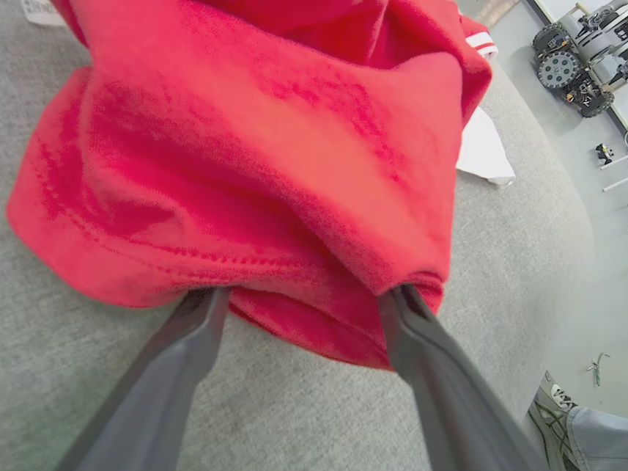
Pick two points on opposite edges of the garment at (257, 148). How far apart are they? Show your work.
True size ≈ 11.9 cm
Edge pixels: (51, 101), (453, 194)
Size in the image = √((453 − 51)² + (194 − 101)²) = 413 px
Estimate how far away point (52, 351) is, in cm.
9.1
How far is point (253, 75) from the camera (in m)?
0.09
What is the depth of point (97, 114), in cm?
8.1
